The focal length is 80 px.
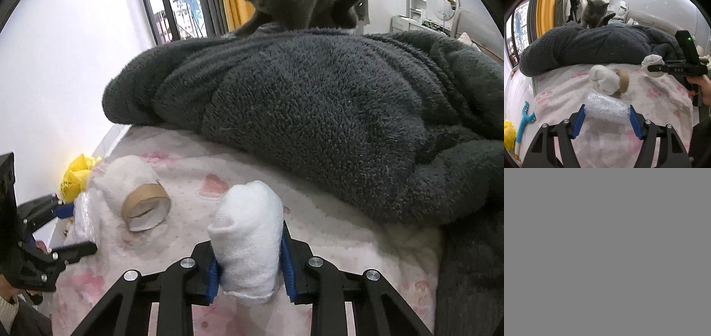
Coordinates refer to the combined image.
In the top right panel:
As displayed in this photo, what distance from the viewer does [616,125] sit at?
0.117 m

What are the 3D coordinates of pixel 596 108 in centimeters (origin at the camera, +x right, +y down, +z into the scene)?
(-1.3, 2.9, 9.6)

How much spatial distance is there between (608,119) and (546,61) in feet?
0.734

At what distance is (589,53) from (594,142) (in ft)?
0.787

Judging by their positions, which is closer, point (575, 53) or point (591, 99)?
point (591, 99)

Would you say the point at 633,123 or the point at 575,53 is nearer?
the point at 633,123

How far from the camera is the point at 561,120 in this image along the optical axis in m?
0.113

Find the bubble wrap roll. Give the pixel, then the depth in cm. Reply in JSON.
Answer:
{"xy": [607, 110], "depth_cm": 9.6}

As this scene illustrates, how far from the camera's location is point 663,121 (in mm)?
119

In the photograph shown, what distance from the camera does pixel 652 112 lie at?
13.9cm

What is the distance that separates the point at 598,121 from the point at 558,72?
0.181 m

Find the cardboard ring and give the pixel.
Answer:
(623, 82)

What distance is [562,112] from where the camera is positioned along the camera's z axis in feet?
0.405

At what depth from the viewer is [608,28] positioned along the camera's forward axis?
0.240m

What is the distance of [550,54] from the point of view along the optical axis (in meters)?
0.169

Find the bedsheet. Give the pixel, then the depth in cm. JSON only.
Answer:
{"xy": [659, 93], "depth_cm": 18.5}

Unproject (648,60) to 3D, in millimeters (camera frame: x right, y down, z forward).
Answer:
(115, -70, 193)

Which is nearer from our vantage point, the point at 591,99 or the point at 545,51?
the point at 591,99

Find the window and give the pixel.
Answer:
[517, 32]

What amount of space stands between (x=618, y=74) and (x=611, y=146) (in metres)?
0.132

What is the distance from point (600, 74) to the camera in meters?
0.135
